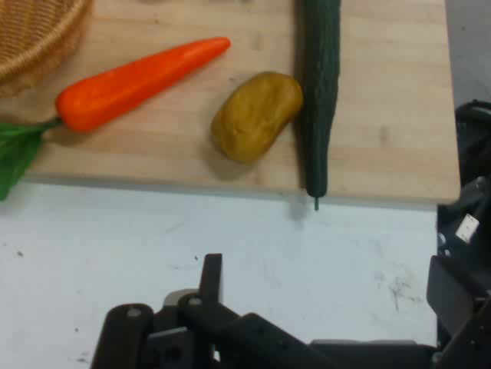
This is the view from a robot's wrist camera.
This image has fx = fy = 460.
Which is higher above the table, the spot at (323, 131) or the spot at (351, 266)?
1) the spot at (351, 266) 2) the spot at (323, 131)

2)

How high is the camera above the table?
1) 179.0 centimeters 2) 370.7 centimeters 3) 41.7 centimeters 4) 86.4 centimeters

3)

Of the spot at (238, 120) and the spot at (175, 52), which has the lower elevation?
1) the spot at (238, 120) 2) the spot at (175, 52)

2)

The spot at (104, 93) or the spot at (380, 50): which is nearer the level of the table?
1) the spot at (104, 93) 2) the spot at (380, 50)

2)

